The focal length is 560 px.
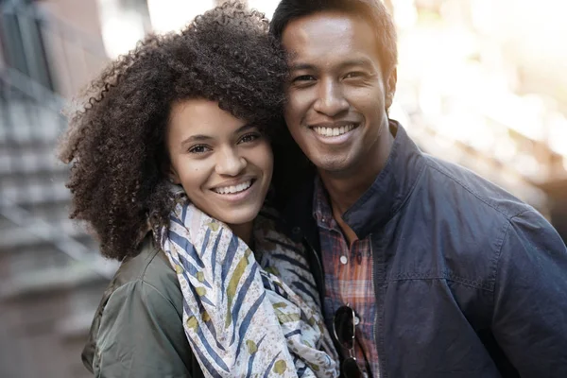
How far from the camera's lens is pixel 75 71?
7609mm

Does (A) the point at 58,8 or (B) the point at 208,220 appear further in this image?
(A) the point at 58,8

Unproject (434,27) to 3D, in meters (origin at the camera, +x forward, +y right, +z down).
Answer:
(8.49, 2.28, -2.43)

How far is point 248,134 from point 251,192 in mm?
238

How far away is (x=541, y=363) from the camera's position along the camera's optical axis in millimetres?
2115

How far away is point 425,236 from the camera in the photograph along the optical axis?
224 cm

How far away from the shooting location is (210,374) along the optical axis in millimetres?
2041

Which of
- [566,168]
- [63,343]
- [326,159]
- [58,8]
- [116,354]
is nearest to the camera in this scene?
[116,354]

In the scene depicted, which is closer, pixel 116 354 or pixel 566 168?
pixel 116 354

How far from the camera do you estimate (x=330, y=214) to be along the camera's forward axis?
2629 mm

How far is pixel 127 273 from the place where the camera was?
215 cm

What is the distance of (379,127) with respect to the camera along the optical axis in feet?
7.75

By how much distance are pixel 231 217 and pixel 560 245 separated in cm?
131

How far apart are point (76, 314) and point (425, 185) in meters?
3.69

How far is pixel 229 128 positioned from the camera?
223 cm

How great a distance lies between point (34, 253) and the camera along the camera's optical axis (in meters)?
5.14

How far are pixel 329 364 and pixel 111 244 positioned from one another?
3.36 ft

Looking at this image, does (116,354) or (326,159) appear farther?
(326,159)

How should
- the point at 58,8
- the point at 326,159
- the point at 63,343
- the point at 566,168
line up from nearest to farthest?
the point at 326,159, the point at 63,343, the point at 566,168, the point at 58,8

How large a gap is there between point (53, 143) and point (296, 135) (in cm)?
442

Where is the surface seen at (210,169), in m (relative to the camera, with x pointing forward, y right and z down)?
(2.25, -0.29, -0.08)

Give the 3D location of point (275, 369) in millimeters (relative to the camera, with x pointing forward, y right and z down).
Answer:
(2100, -30, 676)

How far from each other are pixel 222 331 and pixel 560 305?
4.15ft
